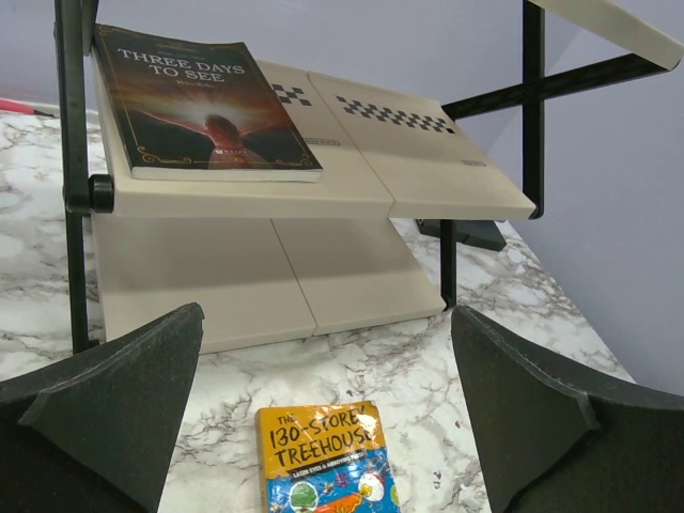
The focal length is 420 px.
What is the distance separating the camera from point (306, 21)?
2.281 feet

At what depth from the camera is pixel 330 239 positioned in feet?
2.117

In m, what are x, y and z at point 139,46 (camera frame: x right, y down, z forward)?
(-0.184, -0.192, 0.370)

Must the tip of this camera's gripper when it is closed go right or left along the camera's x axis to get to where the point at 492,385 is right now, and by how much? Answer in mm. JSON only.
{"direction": "right", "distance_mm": 45}

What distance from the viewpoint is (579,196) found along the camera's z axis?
2.900 feet

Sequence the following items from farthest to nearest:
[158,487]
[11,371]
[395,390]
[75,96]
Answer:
[395,390], [11,371], [75,96], [158,487]

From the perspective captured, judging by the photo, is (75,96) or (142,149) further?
(142,149)

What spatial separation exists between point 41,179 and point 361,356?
1.557 feet

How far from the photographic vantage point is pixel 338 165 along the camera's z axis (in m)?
0.392

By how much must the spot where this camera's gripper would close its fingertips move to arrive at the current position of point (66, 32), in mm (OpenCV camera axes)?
(-162, -158, 102)

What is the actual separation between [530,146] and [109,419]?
561 millimetres

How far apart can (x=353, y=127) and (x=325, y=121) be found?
3.5 cm

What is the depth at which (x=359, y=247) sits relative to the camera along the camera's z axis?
66.1cm

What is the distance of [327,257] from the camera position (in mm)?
615

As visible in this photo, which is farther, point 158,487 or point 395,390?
point 395,390

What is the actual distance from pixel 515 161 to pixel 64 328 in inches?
38.36

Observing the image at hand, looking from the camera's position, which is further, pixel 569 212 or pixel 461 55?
pixel 569 212

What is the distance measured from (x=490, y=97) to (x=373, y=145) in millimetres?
227

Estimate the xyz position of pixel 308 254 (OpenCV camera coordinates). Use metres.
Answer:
(-0.053, -0.010, 0.602)

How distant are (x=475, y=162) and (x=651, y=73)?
197mm

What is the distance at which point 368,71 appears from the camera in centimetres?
80.1

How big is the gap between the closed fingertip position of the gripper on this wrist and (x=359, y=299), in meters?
0.436

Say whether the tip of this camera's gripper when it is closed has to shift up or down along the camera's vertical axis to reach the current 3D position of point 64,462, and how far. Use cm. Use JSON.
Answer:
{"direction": "down", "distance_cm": 1.8}

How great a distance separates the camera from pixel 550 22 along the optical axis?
33.46 inches

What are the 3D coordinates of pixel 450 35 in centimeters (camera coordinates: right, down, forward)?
(20.2, -43.6, 80.1)

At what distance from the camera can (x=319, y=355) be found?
20.65 inches

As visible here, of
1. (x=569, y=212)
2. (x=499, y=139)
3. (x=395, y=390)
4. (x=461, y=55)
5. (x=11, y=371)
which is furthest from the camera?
(x=499, y=139)
